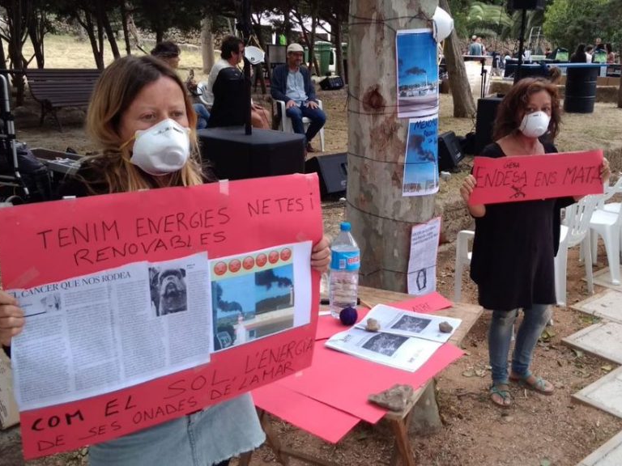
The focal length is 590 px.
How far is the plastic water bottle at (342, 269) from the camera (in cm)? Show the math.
Endpoints: (345, 221), (339, 317)
Physical size: about 38.3 cm
Size in pixels = sqrt((345 - 339)^2 + (317 - 221)^2) = 96 px
Distance from the camera = focal length * physical size / size in pixels = 590 * 38.3 / 96 = 235.4 cm
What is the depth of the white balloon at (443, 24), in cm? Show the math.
Endpoints: (438, 6), (440, 42)
Physical size: about 15.9 cm
Size in pixels = sqrt((440 - 438)^2 + (42 - 6)^2) = 36 px
Distance from the camera = focal length * physical size / size in pixels = 590 * 15.9 / 36 = 260.6 cm
